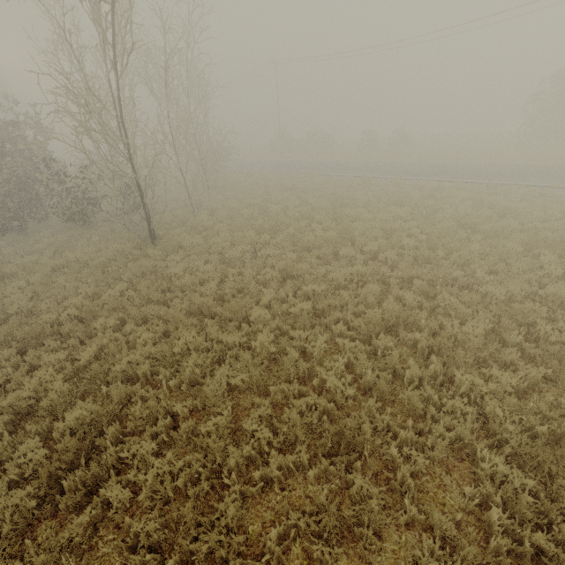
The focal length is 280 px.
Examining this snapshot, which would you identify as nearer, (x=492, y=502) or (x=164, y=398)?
(x=492, y=502)

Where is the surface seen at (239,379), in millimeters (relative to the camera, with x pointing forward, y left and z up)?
(5527, 838, -1891)

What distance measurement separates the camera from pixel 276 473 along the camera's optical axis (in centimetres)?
414

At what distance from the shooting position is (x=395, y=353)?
5.98 metres

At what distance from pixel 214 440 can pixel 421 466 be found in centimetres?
305

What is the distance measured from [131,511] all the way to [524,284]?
9.36 metres

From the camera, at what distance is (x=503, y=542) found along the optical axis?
3.21 meters

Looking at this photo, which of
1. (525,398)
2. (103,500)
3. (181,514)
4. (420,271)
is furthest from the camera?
(420,271)

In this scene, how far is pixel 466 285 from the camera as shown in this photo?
8.23 meters

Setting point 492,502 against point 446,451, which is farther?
point 446,451

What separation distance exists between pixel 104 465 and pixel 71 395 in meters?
1.89

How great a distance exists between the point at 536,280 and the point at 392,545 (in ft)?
26.5

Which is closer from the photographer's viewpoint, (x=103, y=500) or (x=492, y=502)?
(x=492, y=502)

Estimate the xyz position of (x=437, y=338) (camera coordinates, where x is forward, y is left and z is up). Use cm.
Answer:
(580, -318, -115)

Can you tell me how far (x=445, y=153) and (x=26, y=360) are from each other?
33.7 meters

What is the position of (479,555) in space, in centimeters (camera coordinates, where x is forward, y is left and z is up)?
(312, -218, -302)

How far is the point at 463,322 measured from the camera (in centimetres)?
678

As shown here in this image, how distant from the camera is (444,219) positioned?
12852mm

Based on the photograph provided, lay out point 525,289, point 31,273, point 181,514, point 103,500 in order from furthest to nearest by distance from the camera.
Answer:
1. point 31,273
2. point 525,289
3. point 103,500
4. point 181,514

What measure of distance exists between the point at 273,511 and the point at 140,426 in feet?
9.54

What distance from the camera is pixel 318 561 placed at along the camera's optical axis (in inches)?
134

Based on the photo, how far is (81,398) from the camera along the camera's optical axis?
6.01 meters
